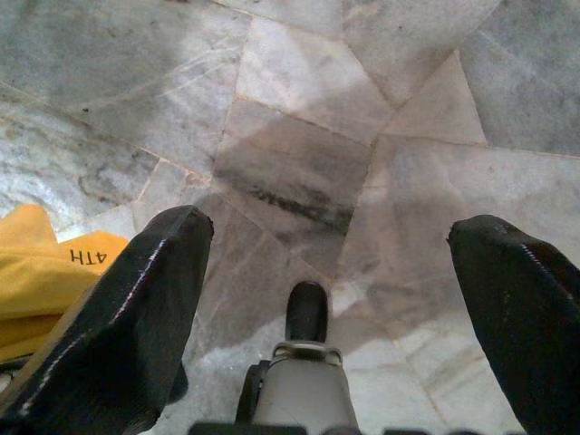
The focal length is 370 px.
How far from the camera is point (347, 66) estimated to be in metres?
0.679

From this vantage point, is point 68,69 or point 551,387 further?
point 68,69

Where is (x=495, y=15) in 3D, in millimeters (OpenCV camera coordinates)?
(378, -365, 666)

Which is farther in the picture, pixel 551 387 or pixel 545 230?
pixel 545 230

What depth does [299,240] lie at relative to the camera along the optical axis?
0.660 m

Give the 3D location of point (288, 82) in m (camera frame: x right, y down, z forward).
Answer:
(-0.003, -0.248, 0.685)

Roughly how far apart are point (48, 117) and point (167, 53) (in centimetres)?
26.9

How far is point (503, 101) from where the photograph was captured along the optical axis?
0.657 meters

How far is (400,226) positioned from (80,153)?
624 millimetres

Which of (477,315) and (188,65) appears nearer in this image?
(477,315)

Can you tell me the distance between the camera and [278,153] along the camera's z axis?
2.217 feet

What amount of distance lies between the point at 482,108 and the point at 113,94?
698 mm

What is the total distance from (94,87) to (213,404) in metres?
0.644

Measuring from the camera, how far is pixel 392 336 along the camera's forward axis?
64.1cm

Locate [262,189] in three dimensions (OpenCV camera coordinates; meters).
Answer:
(-0.051, -0.044, 0.672)

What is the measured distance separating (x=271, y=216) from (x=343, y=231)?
0.439ft

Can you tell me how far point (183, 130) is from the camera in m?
0.693

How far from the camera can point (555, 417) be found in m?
0.065

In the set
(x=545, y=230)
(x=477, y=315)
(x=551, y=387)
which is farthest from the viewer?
(x=545, y=230)

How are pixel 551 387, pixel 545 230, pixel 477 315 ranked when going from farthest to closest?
pixel 545 230
pixel 477 315
pixel 551 387

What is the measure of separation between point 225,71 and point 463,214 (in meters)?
0.514

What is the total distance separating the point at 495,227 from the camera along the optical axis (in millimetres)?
87

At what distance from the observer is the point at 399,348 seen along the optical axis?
2.101 feet
